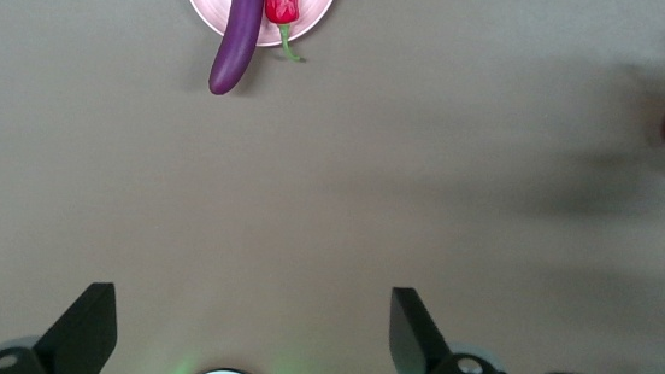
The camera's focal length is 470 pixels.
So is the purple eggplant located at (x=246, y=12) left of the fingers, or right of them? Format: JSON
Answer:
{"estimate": "left"}
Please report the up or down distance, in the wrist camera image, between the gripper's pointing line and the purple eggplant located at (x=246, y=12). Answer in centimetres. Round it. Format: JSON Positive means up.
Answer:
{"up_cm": 17}
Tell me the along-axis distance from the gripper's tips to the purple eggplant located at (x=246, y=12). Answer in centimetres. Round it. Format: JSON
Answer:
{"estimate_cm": 40}
